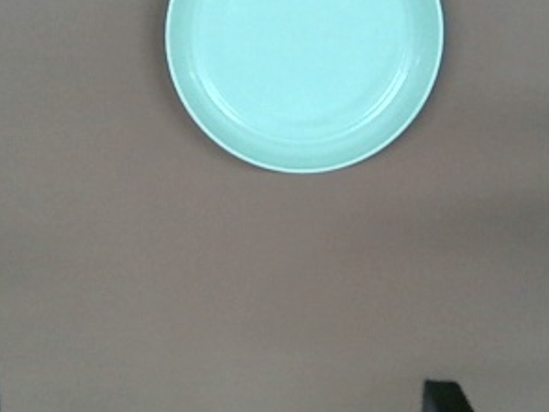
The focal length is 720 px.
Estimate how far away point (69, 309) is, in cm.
59.5
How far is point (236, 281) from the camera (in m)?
0.59
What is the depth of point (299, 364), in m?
0.60
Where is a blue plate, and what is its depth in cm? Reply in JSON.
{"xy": [306, 25], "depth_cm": 53.1}
